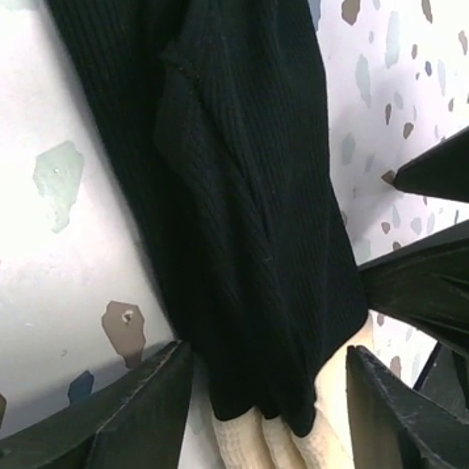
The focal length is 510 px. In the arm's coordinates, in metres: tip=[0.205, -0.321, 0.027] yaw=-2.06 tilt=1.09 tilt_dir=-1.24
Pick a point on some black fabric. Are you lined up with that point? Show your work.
Black fabric: pixel (233, 175)
Where the gripper would land if it went straight down: (266, 355)
Error right in the image ≈ -0.012 m
Error up in the image ≈ 0.050 m
Image right, in the arm's axes = (cos(yaw), sin(yaw)) = (cos(-2.06), sin(-2.06)) = (-0.470, -0.883)
Image up, in the arm's axes = (-sin(yaw), cos(yaw)) = (0.883, -0.470)
Move = error right × image right + error up × image up = -0.012 × (-0.470, -0.883) + 0.050 × (0.883, -0.470) = (0.050, -0.013) m
Target = tip + move = (0.205, -0.321) + (0.050, -0.013) = (0.255, -0.334) m
Length of the move = √(0.050² + (-0.013)²) = 0.052 m
Lined up (within 0.02 m)? 0.052 ≥ 0.02, so no
